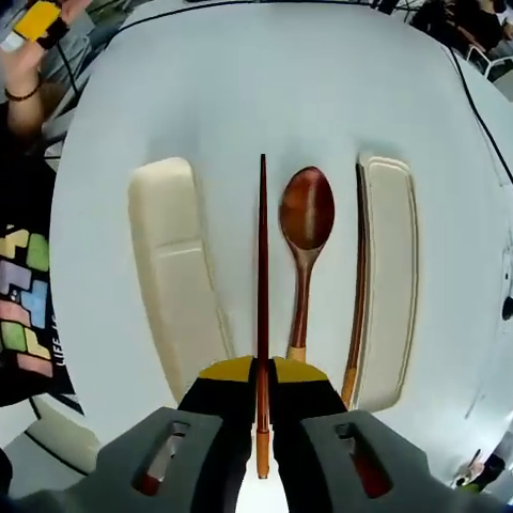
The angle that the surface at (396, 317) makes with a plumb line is 90°.
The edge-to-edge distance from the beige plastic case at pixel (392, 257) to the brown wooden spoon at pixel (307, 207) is 3.3 centimetres.
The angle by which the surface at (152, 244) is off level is 3°.
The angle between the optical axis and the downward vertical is 2°.
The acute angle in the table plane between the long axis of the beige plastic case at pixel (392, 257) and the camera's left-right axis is 89°.
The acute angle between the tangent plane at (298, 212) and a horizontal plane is 25°.
